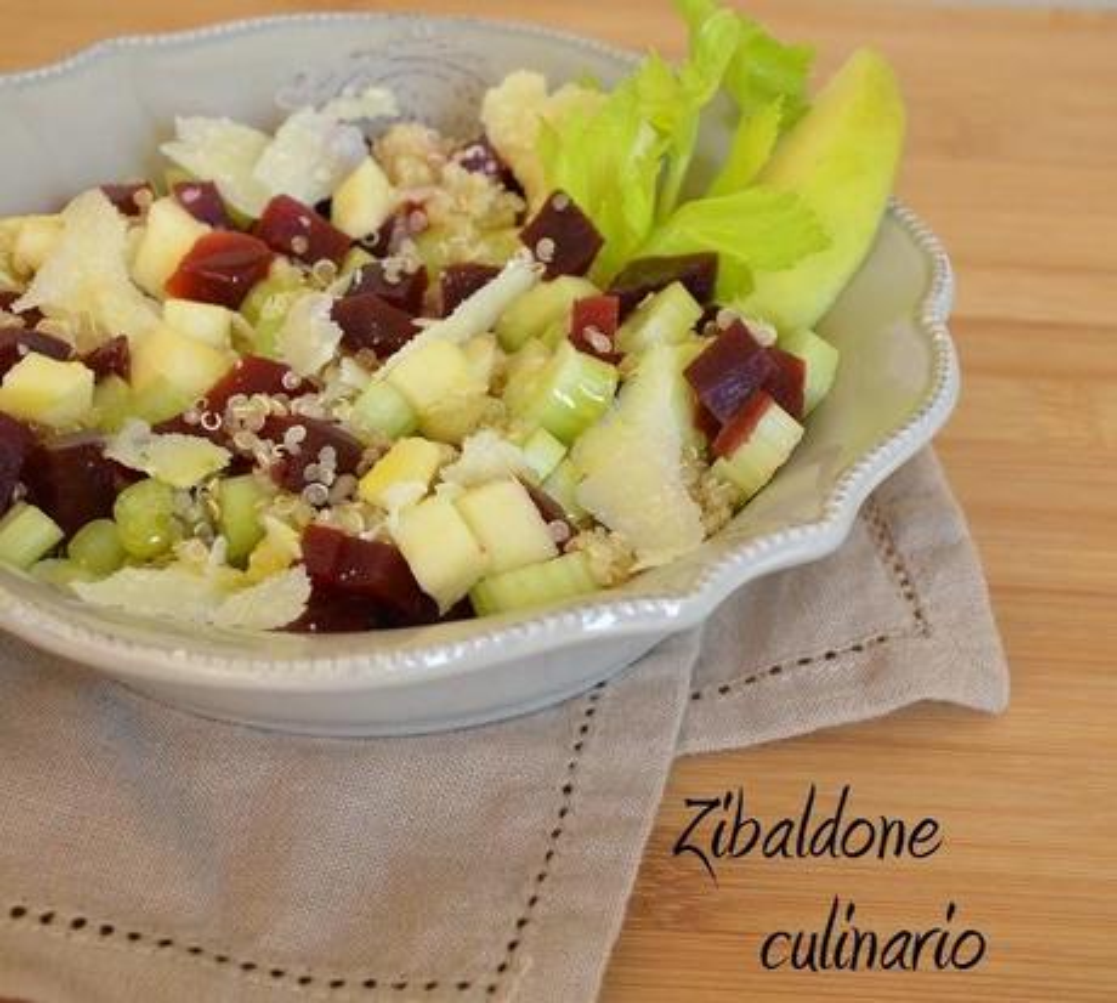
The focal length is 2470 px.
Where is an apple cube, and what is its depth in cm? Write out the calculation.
Location: (440, 550)
Edge pixels: (418, 503), (462, 596)
Span in the image = √((462 - 418)² + (596 - 503)²) = 103 px
Physical span ≈ 1.6 cm
Distance = focal length × physical span / span in the image = 2470 × 1.6 / 103 = 38.4 cm
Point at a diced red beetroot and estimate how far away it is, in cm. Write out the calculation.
Location: (367, 574)
Edge pixels: (304, 535), (435, 615)
Span in the image = √((435 - 304)² + (615 - 535)²) = 153 px
Physical span ≈ 2.4 cm
Distance = focal length × physical span / span in the image = 2470 × 2.4 / 153 = 38.7 cm
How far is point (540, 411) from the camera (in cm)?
41.8
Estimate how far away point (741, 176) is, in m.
0.467
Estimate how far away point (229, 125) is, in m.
0.506
